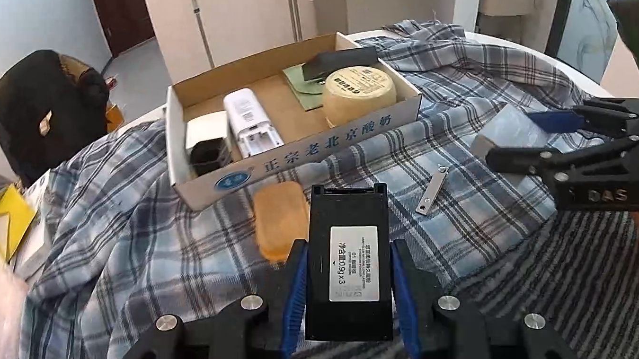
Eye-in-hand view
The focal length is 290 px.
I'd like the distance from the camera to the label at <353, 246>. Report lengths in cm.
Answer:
11.4cm
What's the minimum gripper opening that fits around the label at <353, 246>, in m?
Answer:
0.019m
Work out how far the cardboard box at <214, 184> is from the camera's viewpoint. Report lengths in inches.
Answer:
8.5in
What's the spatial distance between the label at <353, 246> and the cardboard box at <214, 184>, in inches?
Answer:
5.9in
